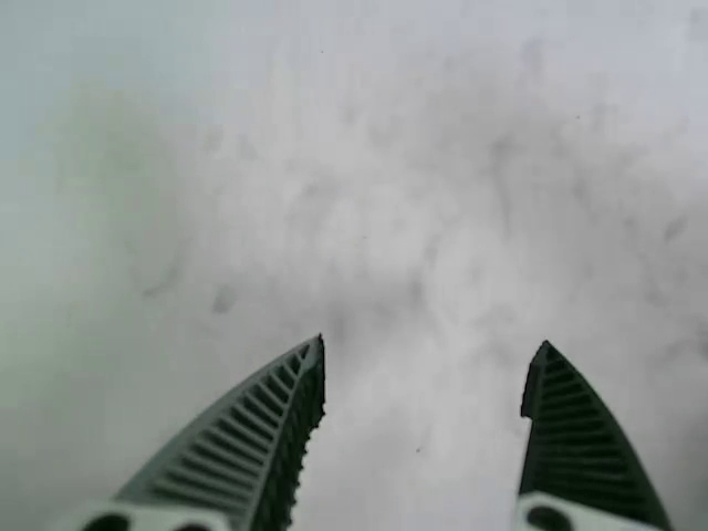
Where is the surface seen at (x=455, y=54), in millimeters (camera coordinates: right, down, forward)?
(39, -81, 194)

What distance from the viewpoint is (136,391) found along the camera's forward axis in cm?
18.5

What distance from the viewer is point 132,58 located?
214 millimetres

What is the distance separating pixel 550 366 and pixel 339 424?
0.084m

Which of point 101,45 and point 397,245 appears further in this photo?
point 101,45

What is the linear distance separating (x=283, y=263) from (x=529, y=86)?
4.44 inches

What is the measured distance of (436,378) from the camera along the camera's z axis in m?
0.171

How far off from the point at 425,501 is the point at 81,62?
22.4 centimetres

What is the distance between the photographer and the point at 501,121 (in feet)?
0.609

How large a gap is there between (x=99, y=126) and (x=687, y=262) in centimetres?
22.9

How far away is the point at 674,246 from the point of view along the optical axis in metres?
0.168

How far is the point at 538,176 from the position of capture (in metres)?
0.180

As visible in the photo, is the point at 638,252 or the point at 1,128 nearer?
the point at 638,252

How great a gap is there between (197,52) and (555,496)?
0.673 feet

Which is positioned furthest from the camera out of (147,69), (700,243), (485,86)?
(147,69)

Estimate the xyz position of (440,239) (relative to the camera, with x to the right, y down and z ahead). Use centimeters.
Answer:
(3.1, -0.9, 18.0)

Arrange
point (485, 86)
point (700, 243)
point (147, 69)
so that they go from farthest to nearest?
point (147, 69) > point (485, 86) > point (700, 243)

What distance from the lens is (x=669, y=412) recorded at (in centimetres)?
15.9

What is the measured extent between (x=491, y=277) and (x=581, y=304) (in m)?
0.030

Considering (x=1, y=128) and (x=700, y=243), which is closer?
(x=700, y=243)

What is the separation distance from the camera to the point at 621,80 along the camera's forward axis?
18.2 cm

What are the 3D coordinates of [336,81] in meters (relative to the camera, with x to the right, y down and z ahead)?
(-0.007, -0.072, 0.198)

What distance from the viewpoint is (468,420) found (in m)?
0.167
